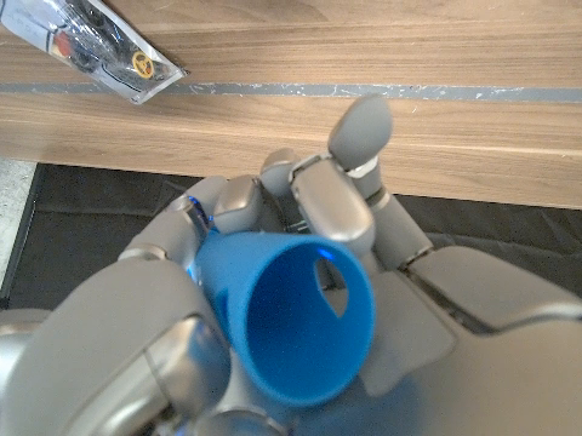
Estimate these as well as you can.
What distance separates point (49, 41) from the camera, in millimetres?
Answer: About 241mm.
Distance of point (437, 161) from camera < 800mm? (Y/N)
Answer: Y.
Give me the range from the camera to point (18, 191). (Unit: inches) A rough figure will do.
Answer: About 27in.
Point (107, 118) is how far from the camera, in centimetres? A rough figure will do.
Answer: About 43cm.
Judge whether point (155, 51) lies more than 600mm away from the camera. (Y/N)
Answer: N.
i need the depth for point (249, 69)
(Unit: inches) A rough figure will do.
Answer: About 12in.
